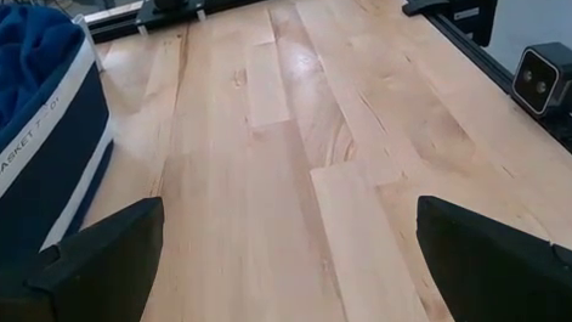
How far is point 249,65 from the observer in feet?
1.665

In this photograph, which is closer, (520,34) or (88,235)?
(88,235)

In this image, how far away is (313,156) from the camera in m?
0.357

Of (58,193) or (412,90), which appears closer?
(58,193)

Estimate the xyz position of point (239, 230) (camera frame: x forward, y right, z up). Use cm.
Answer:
(31.1, -3.7, -5.4)

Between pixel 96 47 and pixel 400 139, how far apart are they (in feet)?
1.843

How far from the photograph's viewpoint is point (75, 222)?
1.109 feet

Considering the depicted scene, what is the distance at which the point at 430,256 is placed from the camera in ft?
0.341

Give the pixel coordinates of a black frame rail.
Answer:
[490,66]

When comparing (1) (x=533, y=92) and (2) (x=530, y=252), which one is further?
(1) (x=533, y=92)

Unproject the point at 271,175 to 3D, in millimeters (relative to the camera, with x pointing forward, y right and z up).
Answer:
(350, -14, -13)

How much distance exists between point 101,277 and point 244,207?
0.257 meters

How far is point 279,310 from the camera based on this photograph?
25.6 cm

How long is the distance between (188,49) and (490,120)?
419 mm

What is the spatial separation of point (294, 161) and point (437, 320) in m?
0.173

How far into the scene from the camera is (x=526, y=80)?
1.109 feet

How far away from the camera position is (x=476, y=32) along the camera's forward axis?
0.750 meters

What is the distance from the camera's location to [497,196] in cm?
29.1
